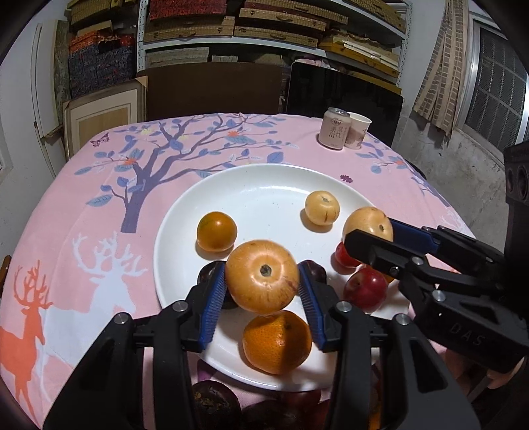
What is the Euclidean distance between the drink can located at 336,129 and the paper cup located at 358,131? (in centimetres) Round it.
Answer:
approximately 7 centimetres
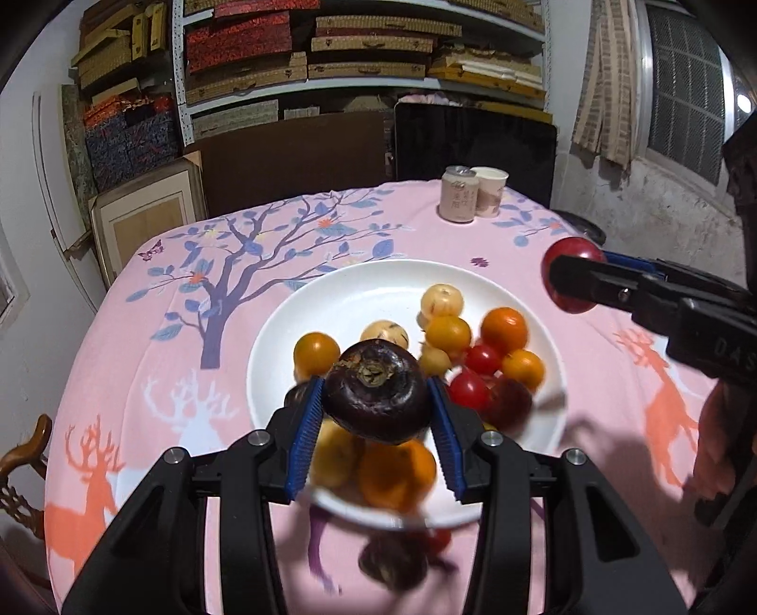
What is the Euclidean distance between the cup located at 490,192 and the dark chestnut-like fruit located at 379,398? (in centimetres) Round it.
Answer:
approximately 48 centimetres
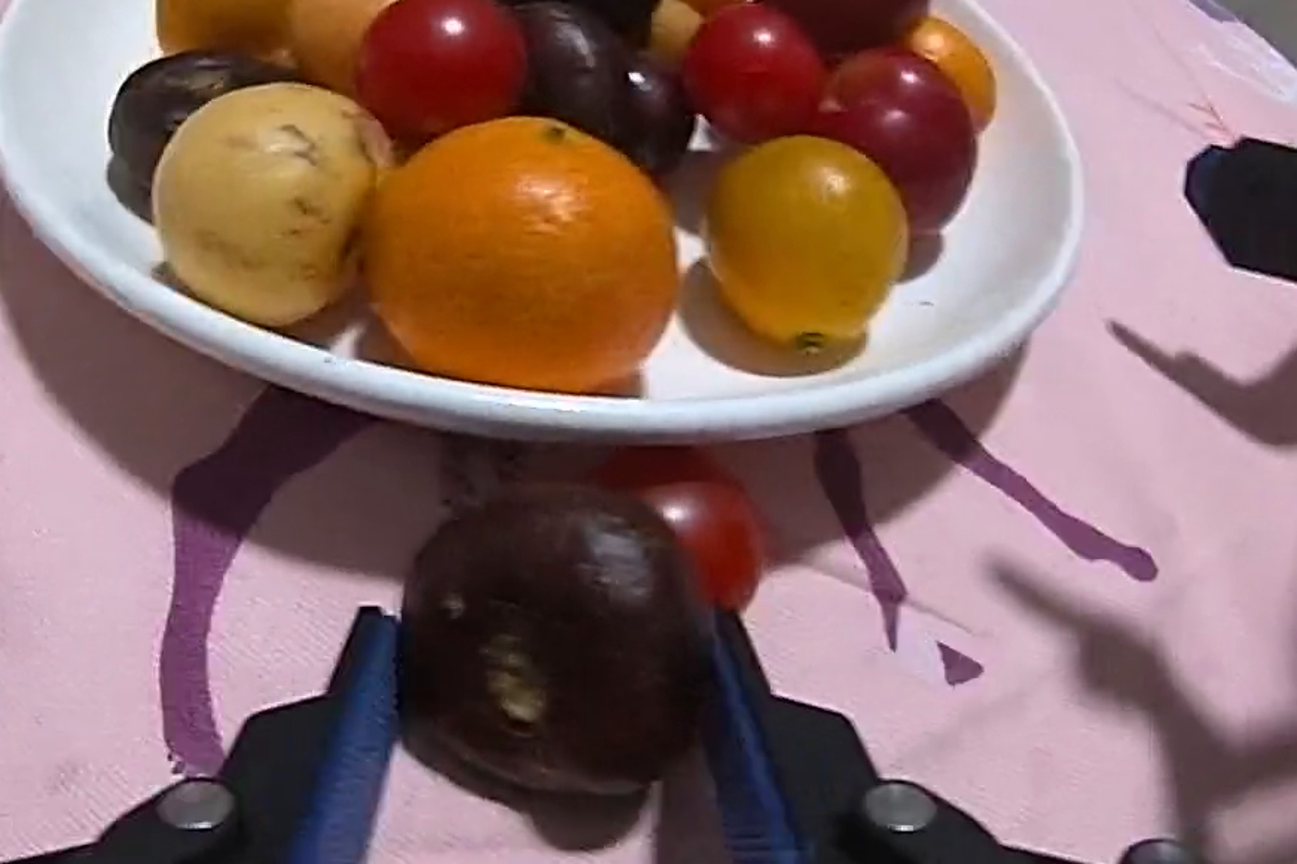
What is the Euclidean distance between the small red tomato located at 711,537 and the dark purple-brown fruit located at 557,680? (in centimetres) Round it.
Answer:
approximately 3 centimetres
